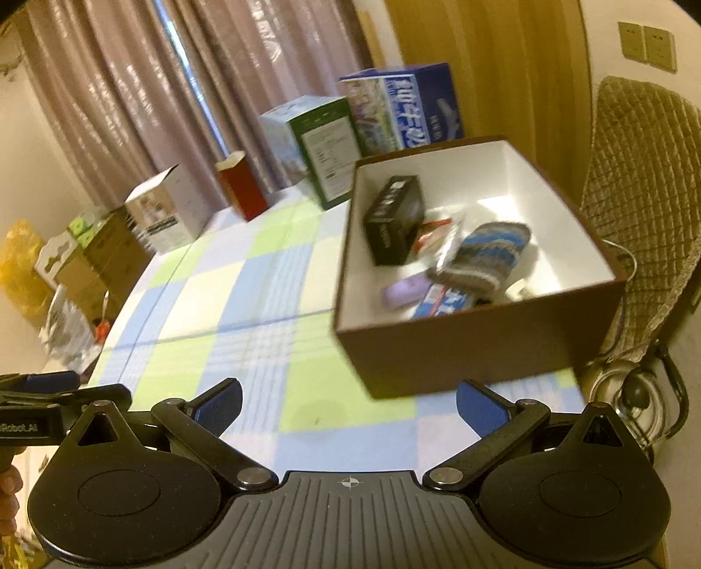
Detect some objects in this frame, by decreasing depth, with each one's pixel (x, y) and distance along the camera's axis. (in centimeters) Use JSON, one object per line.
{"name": "brown cardboard box", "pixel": [113, 260], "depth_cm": 115.8}
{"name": "white cardboard box", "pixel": [168, 206], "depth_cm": 67.1}
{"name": "red box", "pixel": [239, 185], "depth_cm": 66.0}
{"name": "green white box", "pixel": [316, 138], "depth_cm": 53.9}
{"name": "blue cardboard box", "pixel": [413, 106], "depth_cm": 49.7}
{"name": "small black box", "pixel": [391, 225], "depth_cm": 40.2}
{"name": "purple bottle", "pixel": [411, 289], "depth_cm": 37.9}
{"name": "striped knit hat", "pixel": [484, 259], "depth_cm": 34.7}
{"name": "brown open box", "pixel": [578, 285], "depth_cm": 28.4}

